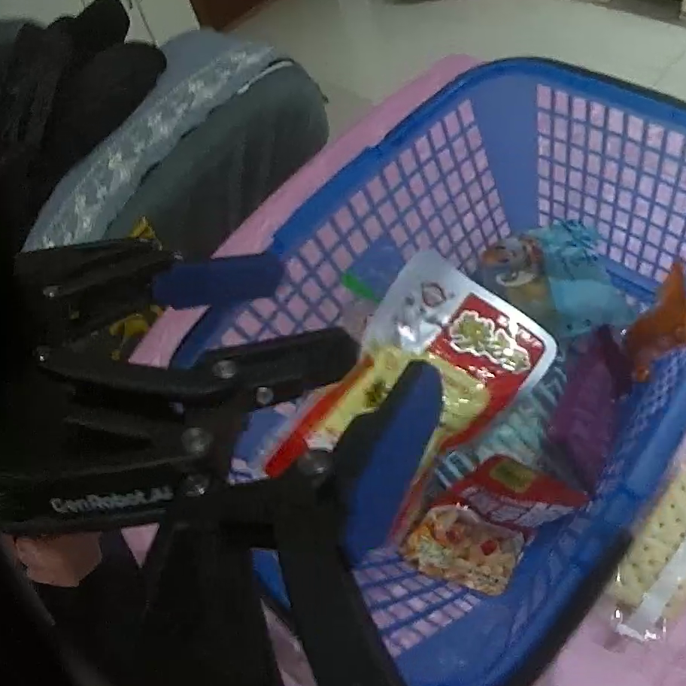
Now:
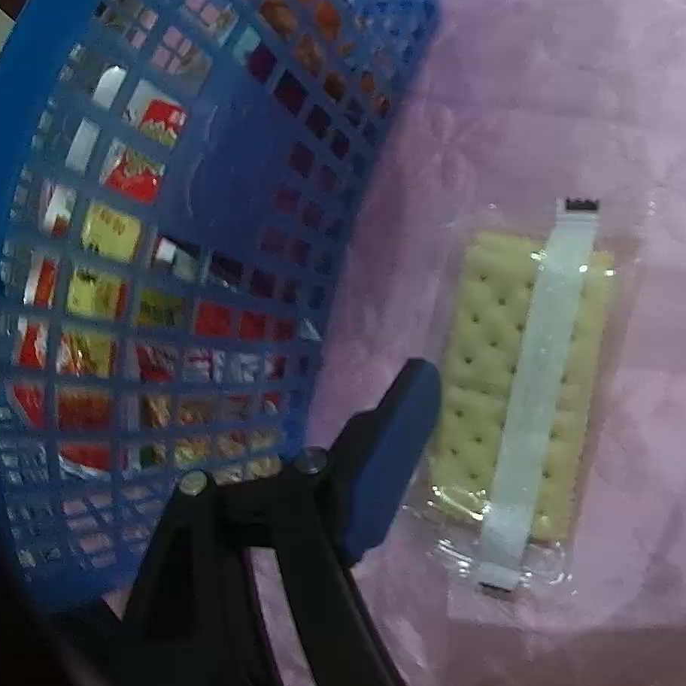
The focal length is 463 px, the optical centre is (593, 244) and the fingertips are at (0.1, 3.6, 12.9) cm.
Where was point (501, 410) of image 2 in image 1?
[669, 552]
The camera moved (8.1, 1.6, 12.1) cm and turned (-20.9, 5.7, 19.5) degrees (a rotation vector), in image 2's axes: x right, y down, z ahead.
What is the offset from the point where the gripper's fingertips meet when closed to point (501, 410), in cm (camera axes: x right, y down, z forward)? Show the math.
In image 1: (669, 552)
Lens distortion: too large to triangulate
Depth by eye ≈ 10.7 cm
Right of the camera ≈ -2.2 cm
Down from the camera ≈ 4.1 cm
From the fingertips = (right, down, depth) - fingertips = (-2.2, 4.1, 10.7) - (0.1, 3.6, 12.9) = (-2.3, 0.5, -2.2) cm
Between the fingers? maybe
